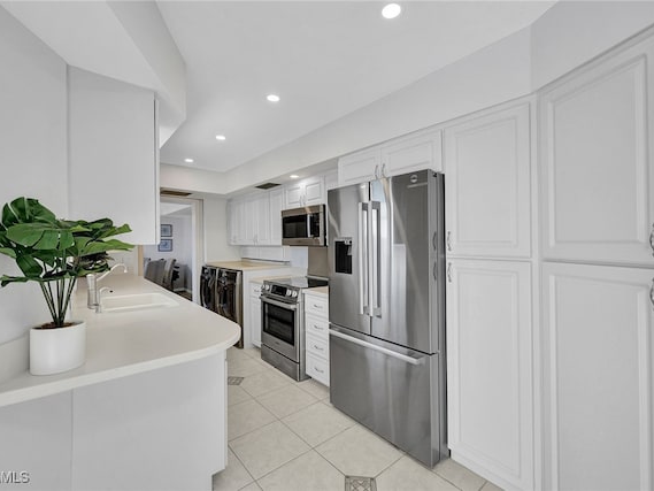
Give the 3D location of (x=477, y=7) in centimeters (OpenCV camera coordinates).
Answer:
(68, -107, 136)

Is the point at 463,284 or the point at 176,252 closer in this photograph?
the point at 463,284

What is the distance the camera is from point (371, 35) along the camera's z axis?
5.04ft

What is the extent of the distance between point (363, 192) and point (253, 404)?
1962 millimetres

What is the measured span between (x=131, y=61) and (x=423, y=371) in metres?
2.15

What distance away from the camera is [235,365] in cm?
330

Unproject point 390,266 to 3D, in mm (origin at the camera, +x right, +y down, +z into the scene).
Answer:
(407, 135, 1949)

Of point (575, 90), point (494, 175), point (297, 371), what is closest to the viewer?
point (575, 90)

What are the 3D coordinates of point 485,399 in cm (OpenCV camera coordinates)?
(88, 85, 168)

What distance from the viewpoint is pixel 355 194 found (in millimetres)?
2163

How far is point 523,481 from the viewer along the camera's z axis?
1.54 metres

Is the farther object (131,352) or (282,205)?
(282,205)

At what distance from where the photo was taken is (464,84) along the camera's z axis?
5.62 ft

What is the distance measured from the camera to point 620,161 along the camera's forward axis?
1166 mm

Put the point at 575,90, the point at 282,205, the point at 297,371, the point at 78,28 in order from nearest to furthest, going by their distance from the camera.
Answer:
the point at 78,28, the point at 575,90, the point at 297,371, the point at 282,205

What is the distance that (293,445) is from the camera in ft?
6.46

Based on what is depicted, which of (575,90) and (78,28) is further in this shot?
(575,90)

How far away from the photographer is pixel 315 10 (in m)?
1.37

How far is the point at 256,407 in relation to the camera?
2.43 m

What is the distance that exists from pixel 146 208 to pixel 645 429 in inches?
88.3

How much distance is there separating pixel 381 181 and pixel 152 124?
4.45 ft

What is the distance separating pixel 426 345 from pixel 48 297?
5.76 feet

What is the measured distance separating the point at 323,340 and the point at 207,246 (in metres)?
2.93
